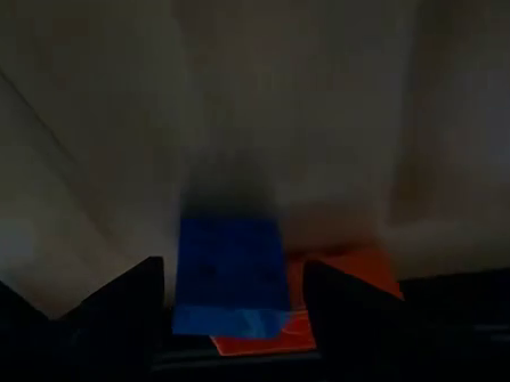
Operator: Is the small blue brick seen at (233, 294) inside 0.8 inches of the manipulator's finger tips?
Robot: Yes
